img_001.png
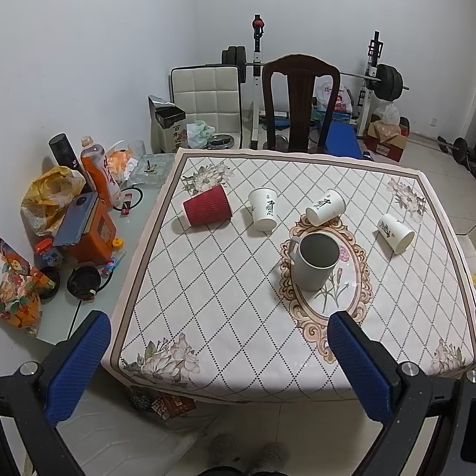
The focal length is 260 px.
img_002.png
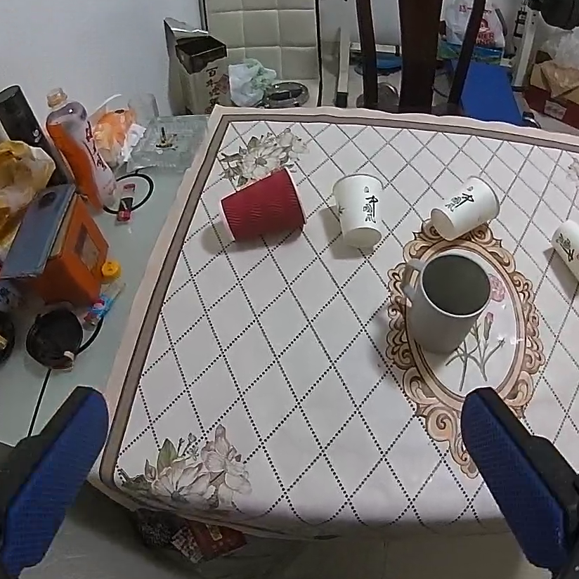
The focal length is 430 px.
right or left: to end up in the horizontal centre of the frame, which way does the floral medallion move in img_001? left
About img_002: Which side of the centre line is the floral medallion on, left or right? right
